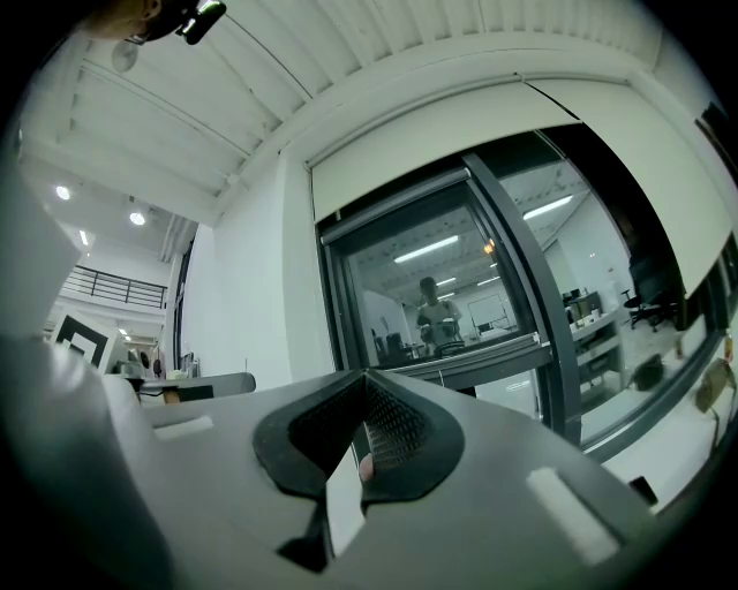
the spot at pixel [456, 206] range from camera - 0.679 metres
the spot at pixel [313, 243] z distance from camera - 0.845 metres
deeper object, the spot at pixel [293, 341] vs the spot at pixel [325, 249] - the spot at pixel [325, 249]
